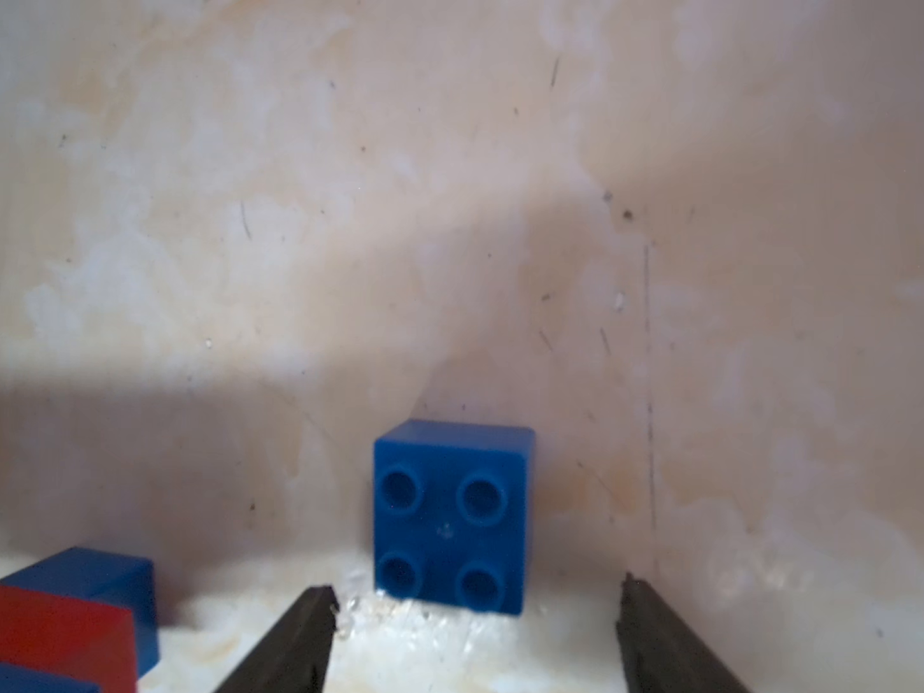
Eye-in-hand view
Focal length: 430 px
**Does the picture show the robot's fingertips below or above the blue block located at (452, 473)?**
In the picture, the robot's fingertips are below the blue block located at (452, 473).

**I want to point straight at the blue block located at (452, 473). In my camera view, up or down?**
Direction: up.

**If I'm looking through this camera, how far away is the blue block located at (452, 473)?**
Estimated at 0.087 m.

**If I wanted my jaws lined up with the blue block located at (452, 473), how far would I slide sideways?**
Around 0.004 m left.

